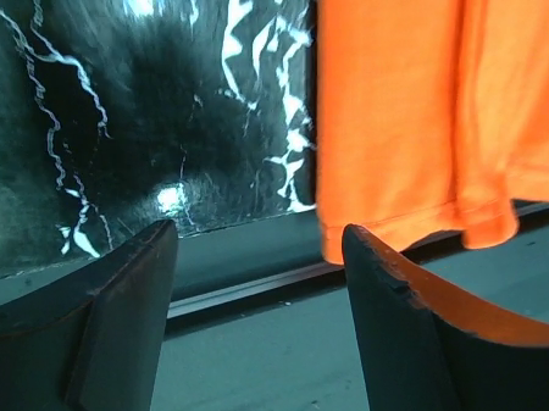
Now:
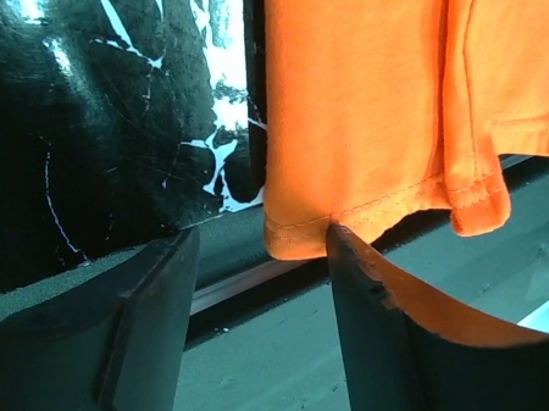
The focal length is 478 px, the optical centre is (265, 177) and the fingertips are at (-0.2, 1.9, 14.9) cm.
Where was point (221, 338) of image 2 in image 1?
[284, 309]
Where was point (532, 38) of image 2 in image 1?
[546, 96]
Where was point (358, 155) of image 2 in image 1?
[387, 177]
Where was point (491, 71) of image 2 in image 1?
[502, 120]
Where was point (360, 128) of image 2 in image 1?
[388, 156]
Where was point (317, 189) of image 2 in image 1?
[354, 201]
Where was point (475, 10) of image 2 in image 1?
[479, 72]
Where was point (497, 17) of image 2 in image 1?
[504, 78]
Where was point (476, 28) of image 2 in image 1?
[482, 86]
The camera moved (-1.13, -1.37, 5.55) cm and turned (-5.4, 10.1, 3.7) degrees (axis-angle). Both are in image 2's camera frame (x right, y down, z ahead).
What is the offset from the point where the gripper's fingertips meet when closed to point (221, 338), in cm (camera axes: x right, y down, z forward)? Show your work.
In image 1: (284, 309)
Lens distortion: small
With the camera's turn undone = (284, 309) rotated by (5.4, -10.1, -3.7) degrees = (207, 264)
Parallax in y = 264 - 338 = -74 px
Pixels from centre = 264 - 177 = 87 px
Depth = (focal length × move down - pixels from centre × move ahead) / parallax = (478 × (-1.37) - 87 × 5.55) / (-74) = (-654.86 - 482.85) / (-74) = -1137.71 / (-74) = 15.4 cm
Right of the camera = (x - centre x) × depth / focal length = (221 - 265) × 15.4 / 478 = -1.4 cm
Down from the camera = (y - centre y) × depth / focal length = (338 - 177) × 15.4 / 478 = 5.2 cm
Offset = (right, down, depth) - fingertips = (-1.4, 5.2, 15.4) - (-0.2, 1.9, 14.9) = (-1.2, 3.3, 0.5) cm
Would closing now pinch that exact spot? no
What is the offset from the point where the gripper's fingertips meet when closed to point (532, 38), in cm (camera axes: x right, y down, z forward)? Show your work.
In image 1: (546, 96)
Lens distortion: small
With the camera's turn undone = (546, 96) rotated by (5.4, -10.1, -3.7) degrees = (440, 43)
Parallax in x = 440 - 532 = -92 px
Pixels from centre = 440 - 265 = 175 px
Depth = (focal length × move right - pixels from centre × move ahead) / parallax = (478 × (-1.13) - 175 × 5.55) / (-92) = (-540.14 - 971.25) / (-92) = -1511.39 / (-92) = 16.4 cm
Right of the camera = (x - centre x) × depth / focal length = (532 - 265) × 16.4 / 478 = 9.2 cm
Down from the camera = (y - centre y) × depth / focal length = (38 - 177) × 16.4 / 478 = -4.8 cm
Offset = (right, down, depth) - fingertips = (9.2, -4.8, 16.4) - (-0.2, 1.9, 14.9) = (9.4, -6.7, 1.5) cm
Would closing now pinch that exact spot? no
